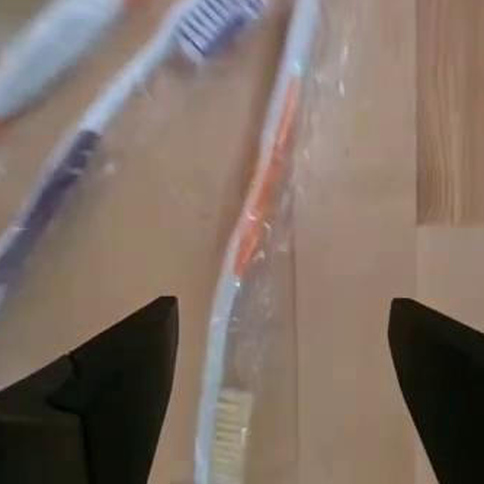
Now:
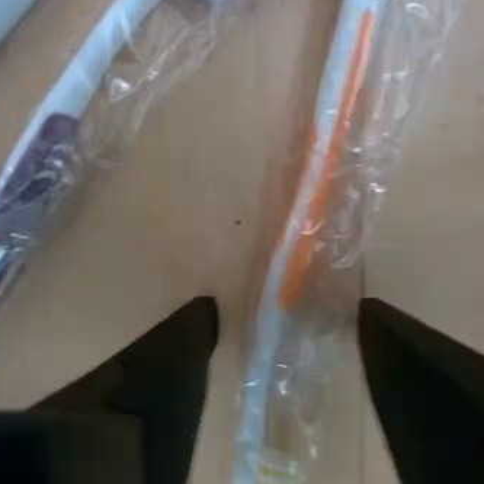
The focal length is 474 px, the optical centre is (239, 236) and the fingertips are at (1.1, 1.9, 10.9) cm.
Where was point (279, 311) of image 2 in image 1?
[235, 277]
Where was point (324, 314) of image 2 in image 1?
[266, 285]
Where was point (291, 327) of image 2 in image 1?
[242, 291]
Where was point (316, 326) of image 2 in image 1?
[260, 293]
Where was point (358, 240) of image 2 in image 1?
[290, 233]
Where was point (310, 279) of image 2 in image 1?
[256, 253]
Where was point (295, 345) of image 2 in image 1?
[245, 306]
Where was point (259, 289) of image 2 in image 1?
[221, 262]
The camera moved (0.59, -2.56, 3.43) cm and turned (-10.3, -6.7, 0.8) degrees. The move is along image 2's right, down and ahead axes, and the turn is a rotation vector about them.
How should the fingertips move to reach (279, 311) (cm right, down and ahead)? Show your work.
Match in image 1: (235, 277)
Lens distortion: small
Corrected for the turn = (235, 277) rotated by (10.3, 6.7, -0.8) degrees = (291, 191)
Shift in y = 191 - 311 = -120 px
Pixels from centre = 191 - 236 = -45 px
Depth = (focal length * move down - pixels from centre * move ahead) / shift = (474 * (-2.56) - (-45) * 3.43) / (-120) = (-1213.44 - (-154.35)) / (-120) = -1059.09 / (-120) = 8.8 cm
Right of the camera = (x - centre x) * depth / focal length = (279 - 239) * 8.8 / 474 = 0.7 cm
Down from the camera = (y - centre y) * depth / focal length = (311 - 236) * 8.8 / 474 = 1.4 cm
Offset = (right, down, depth) - fingertips = (0.7, 1.4, 8.8) - (1.1, 1.9, 10.9) = (-0.4, -0.5, -2.1) cm
Would the fingertips close on that exact spot? maybe
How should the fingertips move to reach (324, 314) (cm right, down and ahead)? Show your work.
Match in image 1: (266, 285)
Lens distortion: small
Corrected for the turn = (266, 285) rotated by (10.3, 6.7, -0.8) degrees = (322, 199)
Shift in y = 199 - 314 = -115 px
Pixels from centre = 199 - 236 = -37 px
Depth = (focal length * move down - pixels from centre * move ahead) / shift = (474 * (-2.56) - (-37) * 3.43) / (-115) = (-1213.44 - (-126.91)) / (-115) = -1086.53 / (-115) = 9.4 cm
Right of the camera = (x - centre x) * depth / focal length = (324 - 239) * 9.4 / 474 = 1.7 cm
Down from the camera = (y - centre y) * depth / focal length = (314 - 236) * 9.4 / 474 = 1.5 cm
Offset = (right, down, depth) - fingertips = (1.7, 1.5, 9.4) - (1.1, 1.9, 10.9) = (0.6, -0.4, -1.5) cm
Would the fingertips close on that exact spot? yes
